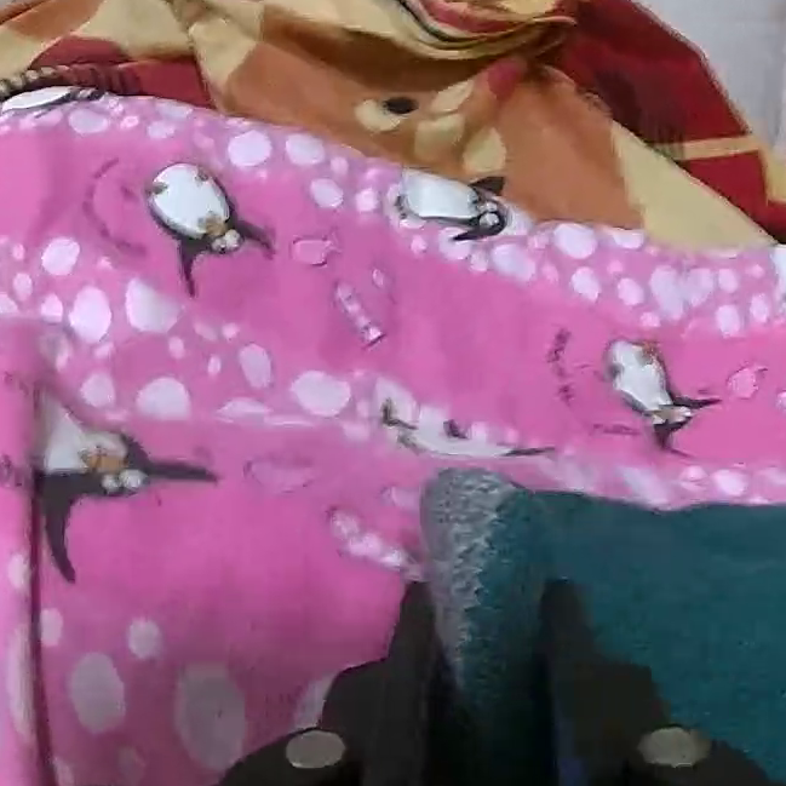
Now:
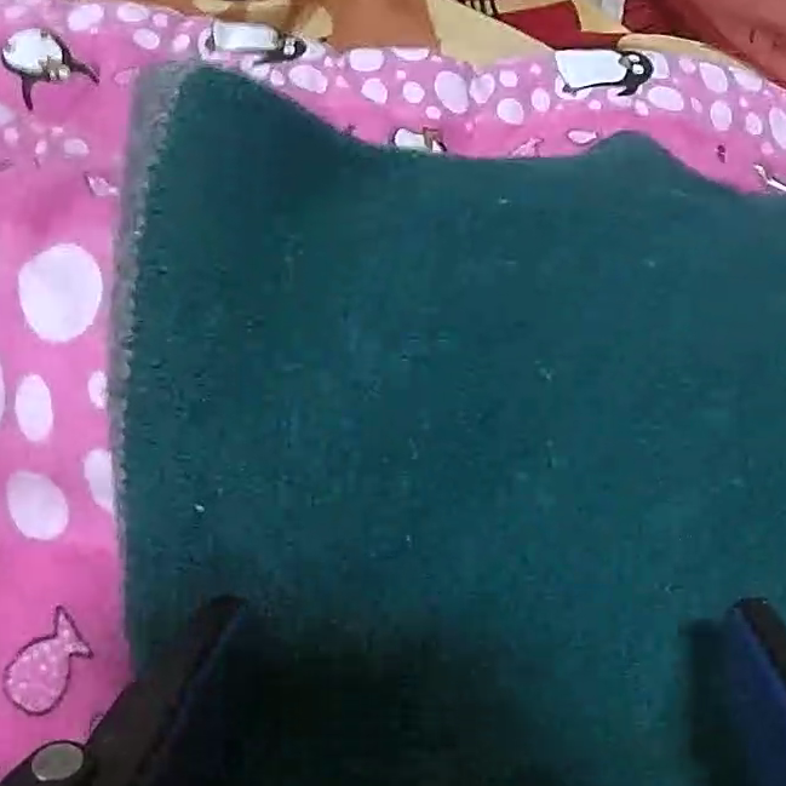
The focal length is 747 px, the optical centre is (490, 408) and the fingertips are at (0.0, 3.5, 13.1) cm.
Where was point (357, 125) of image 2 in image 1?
[571, 330]
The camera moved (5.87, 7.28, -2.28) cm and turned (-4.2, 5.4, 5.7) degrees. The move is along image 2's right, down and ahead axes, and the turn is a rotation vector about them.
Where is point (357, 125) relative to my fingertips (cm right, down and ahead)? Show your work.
Match in image 1: (571, 330)
Lens distortion: too large to triangulate
Estimated depth ≈ 31.2 cm
Right of the camera ≈ -5.9 cm
Down from the camera ≈ -12.6 cm
From the fingertips = (right, down, depth) - fingertips = (-5.9, -12.6, 31.2) - (0.0, 3.5, 13.1) = (-5.9, -16.1, 18.1) cm
Between the fingers? no
